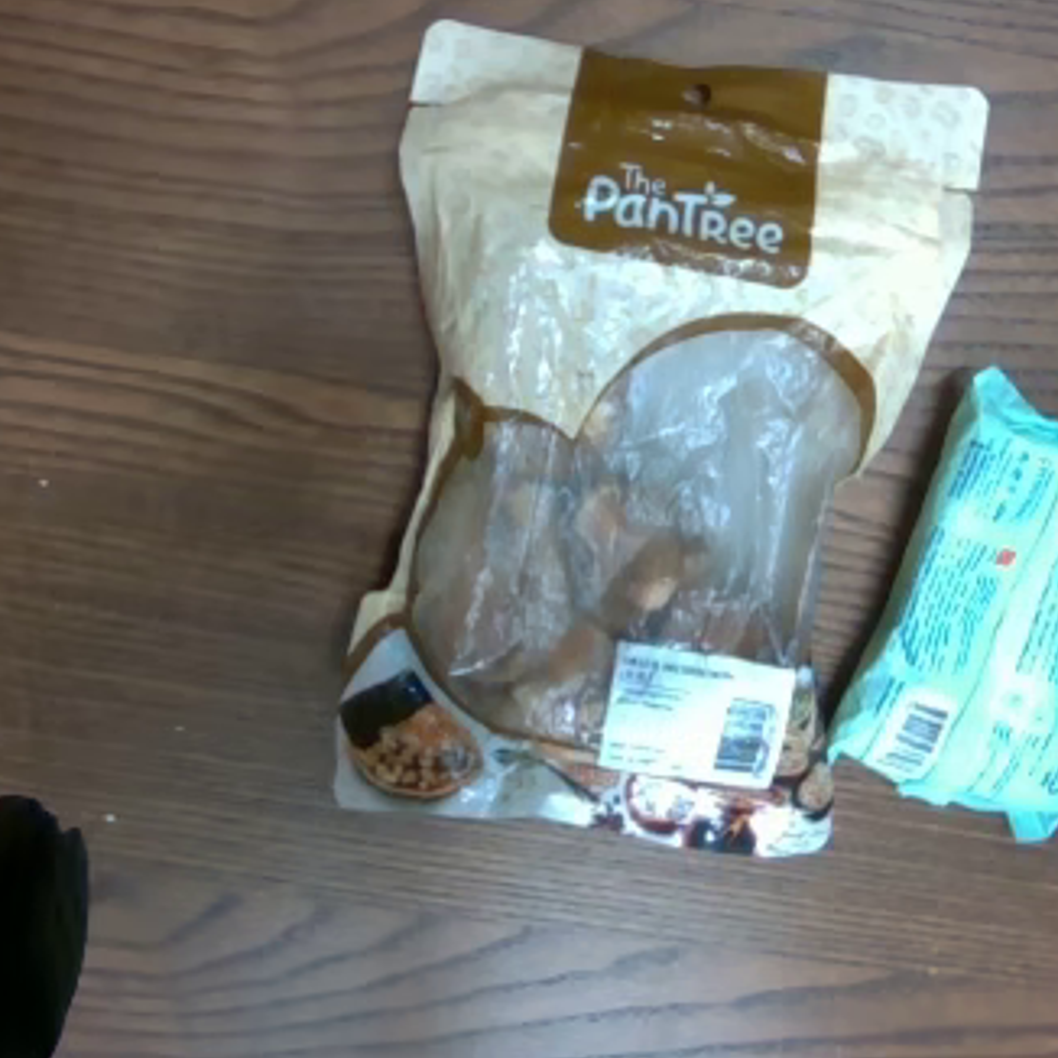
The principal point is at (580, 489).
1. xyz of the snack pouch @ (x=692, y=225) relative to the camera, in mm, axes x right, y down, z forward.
(30, -69, 277)
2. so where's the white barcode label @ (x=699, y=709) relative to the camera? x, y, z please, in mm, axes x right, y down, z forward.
(33, 59, 286)
